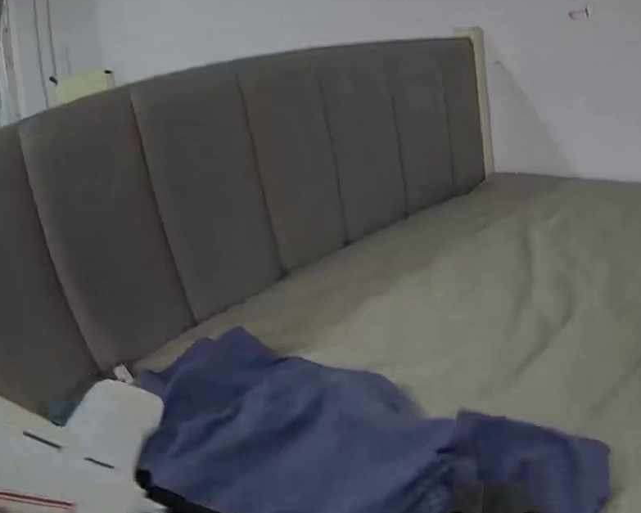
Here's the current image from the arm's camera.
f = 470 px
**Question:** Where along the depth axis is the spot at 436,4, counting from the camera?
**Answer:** 110.7 cm

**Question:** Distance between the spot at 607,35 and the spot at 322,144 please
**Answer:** 65.2 cm

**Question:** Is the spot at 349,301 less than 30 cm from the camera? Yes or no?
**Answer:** no

